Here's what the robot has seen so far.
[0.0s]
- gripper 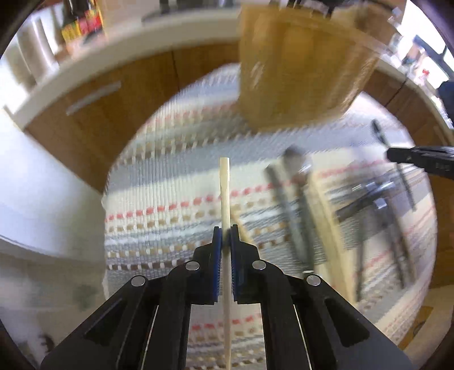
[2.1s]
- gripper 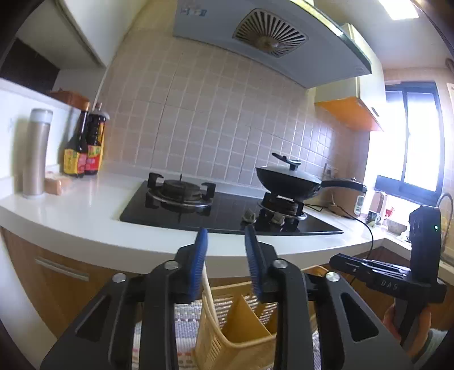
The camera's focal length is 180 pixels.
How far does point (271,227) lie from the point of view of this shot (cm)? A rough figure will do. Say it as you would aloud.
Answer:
forty-six centimetres
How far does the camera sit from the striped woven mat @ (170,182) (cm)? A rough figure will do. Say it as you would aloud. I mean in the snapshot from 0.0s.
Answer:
eighteen centimetres
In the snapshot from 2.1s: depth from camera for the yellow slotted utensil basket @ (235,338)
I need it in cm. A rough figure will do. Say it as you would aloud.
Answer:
sixteen centimetres
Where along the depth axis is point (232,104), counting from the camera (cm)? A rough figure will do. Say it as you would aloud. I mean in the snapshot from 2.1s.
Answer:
eighty-two centimetres
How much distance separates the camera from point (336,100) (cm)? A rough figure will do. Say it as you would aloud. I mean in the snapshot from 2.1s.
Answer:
eighty-one centimetres
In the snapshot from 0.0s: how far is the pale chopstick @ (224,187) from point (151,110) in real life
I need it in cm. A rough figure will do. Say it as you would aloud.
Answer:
thirty centimetres
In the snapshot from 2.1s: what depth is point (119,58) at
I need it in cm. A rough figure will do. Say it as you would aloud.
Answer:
fifty-six centimetres
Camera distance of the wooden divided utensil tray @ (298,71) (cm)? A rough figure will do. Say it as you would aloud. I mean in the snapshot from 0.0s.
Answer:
twelve centimetres
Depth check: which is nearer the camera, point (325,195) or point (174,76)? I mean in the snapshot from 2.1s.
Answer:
point (174,76)
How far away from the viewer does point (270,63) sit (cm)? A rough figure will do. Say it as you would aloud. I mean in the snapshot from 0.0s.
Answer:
eleven centimetres
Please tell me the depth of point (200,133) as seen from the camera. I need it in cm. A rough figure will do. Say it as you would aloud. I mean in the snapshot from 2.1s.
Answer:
eighty-one centimetres
